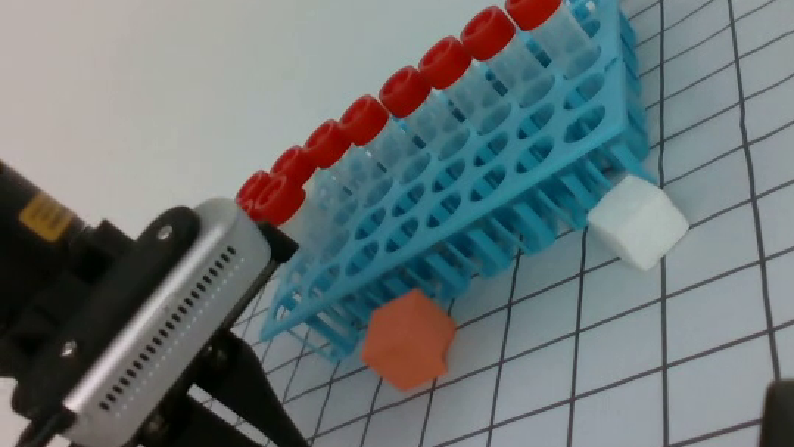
Q1. Hey, how wide's the orange cube (m)? Number only.
A1. 0.051

Q2. Work out how far the rack is from the camera's viewpoint. Measure in m. Number only.
A2. 0.469

Q3. The orange cube at (408,338) to the rack at (486,188), how far (m)? Number only.
A3. 0.089

